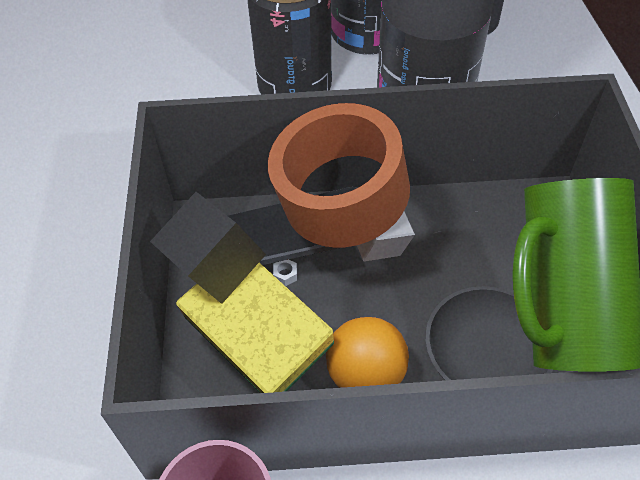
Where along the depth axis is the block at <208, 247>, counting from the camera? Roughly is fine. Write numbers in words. Four hundred seventy millimetres
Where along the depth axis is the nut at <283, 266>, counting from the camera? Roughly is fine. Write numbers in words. Six hundred five millimetres
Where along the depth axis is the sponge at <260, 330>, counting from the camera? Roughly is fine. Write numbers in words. Four hundred ninety-three millimetres
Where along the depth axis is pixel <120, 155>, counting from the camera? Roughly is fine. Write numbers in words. Six hundred ninety-four millimetres
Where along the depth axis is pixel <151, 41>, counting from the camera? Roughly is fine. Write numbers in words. Seven hundred ninety-four millimetres
